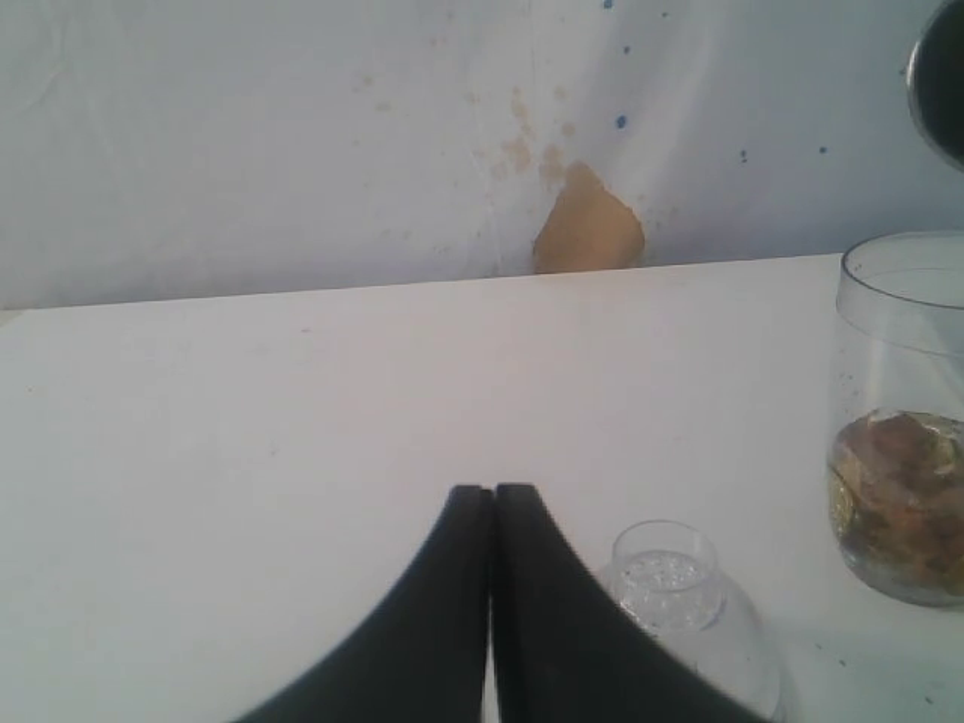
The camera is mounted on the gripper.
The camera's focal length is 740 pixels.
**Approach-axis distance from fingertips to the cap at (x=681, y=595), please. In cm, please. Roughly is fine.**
14 cm

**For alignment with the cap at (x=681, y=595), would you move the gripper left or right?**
right

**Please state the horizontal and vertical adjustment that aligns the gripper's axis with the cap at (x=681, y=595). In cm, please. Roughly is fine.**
right: 8 cm and down: 13 cm

